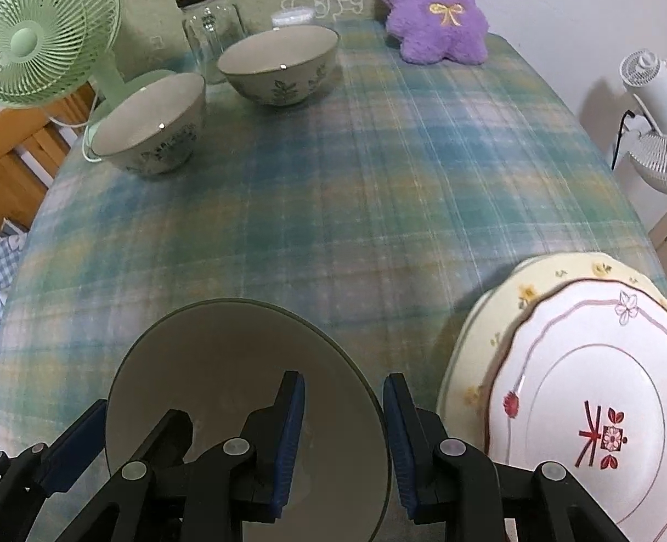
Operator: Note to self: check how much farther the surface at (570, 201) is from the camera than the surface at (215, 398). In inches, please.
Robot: Approximately 3.9 inches.
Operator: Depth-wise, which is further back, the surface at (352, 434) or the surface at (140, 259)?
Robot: It would be the surface at (140, 259).
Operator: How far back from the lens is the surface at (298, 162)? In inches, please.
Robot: 11.4 inches from the camera.
